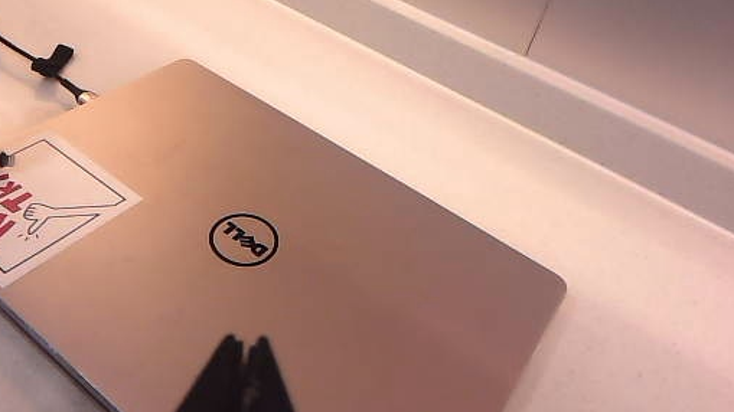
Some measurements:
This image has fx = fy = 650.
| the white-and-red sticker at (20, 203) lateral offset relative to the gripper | left 16.0 centimeters |
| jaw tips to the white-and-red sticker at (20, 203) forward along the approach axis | 22.5 centimeters |
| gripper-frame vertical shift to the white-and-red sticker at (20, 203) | down 15.9 centimeters |
